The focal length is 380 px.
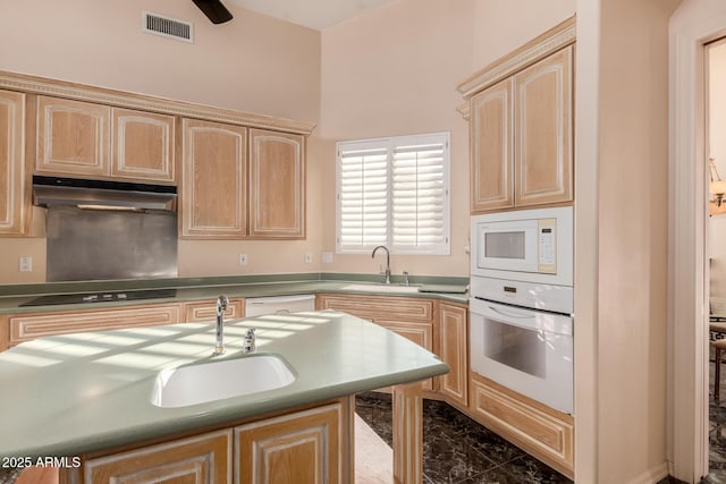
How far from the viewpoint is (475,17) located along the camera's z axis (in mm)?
3414

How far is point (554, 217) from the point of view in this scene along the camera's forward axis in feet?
6.70

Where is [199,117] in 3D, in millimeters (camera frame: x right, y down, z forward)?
(-1368, -1042, 3135)

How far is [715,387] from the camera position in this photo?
292cm

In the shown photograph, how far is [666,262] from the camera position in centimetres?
208

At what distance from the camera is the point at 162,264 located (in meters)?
3.31

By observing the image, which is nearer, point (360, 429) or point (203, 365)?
point (203, 365)

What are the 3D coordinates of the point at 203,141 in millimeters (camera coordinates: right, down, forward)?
(-1342, -850, 3162)

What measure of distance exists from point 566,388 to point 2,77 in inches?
156

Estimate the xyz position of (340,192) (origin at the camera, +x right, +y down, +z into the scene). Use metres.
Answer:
(-0.23, -0.53, 3.96)

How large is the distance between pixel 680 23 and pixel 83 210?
417 cm

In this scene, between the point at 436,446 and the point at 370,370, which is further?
the point at 436,446

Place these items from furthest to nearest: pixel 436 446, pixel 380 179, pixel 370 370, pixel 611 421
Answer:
1. pixel 380 179
2. pixel 436 446
3. pixel 611 421
4. pixel 370 370

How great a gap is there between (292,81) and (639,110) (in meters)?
3.14

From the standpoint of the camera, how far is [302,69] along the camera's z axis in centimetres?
402

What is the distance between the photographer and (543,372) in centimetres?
209

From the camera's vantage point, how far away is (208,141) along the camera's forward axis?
3180 millimetres

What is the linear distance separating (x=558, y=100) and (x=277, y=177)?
236cm

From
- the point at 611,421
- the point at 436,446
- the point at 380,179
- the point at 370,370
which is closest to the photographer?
the point at 370,370

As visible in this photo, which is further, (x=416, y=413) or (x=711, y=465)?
(x=711, y=465)

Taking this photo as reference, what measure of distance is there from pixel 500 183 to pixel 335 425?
6.21ft

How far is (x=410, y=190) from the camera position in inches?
145

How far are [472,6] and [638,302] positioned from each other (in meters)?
2.91
